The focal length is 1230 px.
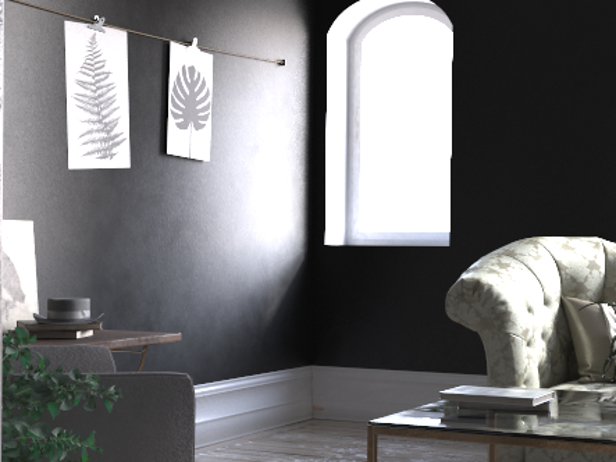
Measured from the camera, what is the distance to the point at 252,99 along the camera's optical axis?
7.07 meters

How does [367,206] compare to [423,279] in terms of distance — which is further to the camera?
[367,206]

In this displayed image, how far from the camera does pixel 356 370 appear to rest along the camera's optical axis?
7558mm

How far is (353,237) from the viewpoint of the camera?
7924mm

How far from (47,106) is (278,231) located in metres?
2.16

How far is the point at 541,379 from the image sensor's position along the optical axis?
5.66m

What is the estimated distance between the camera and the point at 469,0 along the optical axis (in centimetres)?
727

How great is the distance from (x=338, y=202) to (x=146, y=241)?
6.49 ft

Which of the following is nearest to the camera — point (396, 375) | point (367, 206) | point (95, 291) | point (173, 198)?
point (95, 291)

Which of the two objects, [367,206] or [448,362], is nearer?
[448,362]

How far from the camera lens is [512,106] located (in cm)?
714

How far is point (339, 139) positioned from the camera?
7.86 metres

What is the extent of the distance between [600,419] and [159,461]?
1580 millimetres

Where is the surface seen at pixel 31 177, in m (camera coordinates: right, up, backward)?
(-1.19, 0.23, -5.40)

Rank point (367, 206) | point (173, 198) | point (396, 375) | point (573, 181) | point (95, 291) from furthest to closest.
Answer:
1. point (367, 206)
2. point (396, 375)
3. point (573, 181)
4. point (173, 198)
5. point (95, 291)

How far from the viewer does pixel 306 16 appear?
25.1 ft

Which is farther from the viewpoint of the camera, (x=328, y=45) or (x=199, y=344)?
(x=328, y=45)

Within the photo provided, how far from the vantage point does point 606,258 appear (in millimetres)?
6122

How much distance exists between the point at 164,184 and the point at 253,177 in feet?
2.95

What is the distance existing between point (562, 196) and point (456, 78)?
0.96 metres

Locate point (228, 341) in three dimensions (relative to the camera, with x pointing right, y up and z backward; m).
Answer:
(-0.44, -0.61, -6.84)

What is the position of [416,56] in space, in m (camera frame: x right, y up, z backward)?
(0.69, 1.10, -7.79)

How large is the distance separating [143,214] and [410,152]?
225 cm
